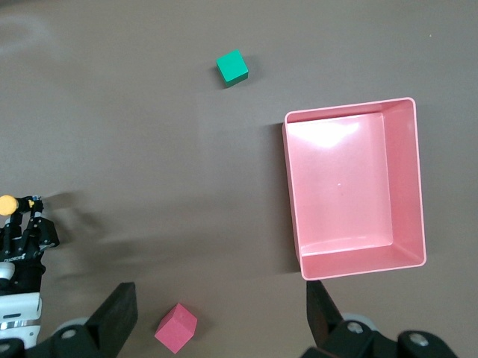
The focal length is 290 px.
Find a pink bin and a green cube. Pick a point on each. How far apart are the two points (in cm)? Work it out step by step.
Pink bin: pixel (352, 160), depth: about 63.3 cm
Green cube: pixel (231, 65), depth: about 56.9 cm
Gap across the image: about 32.2 cm
Depth gap = 63.3 - 56.9 = 6.4 cm
Distance = sqrt(gap across the image^2 + depth gap^2) = sqrt(32.2^2 + 6.4^2) = 32.8 cm
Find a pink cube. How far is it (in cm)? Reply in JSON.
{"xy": [176, 328], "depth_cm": 59.5}
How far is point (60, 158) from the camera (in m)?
0.63
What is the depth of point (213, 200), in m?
0.64
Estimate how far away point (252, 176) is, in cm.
63.7
